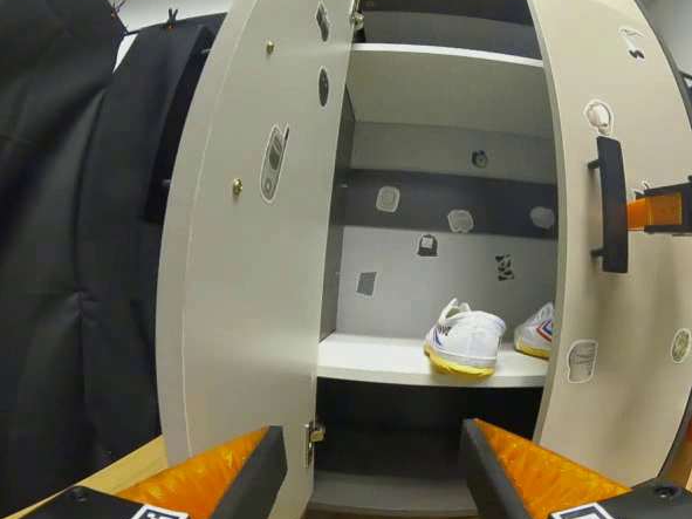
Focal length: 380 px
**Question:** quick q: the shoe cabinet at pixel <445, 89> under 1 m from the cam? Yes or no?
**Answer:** Yes.

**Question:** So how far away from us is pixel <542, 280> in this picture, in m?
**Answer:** Approx. 0.613 m.

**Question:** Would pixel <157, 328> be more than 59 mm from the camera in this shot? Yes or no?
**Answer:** Yes.

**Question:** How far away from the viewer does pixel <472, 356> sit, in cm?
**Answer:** Approx. 32.9 cm.

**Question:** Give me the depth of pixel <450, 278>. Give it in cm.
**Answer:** Approx. 63.5 cm.

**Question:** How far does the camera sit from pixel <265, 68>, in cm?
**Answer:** Approx. 17.6 cm.

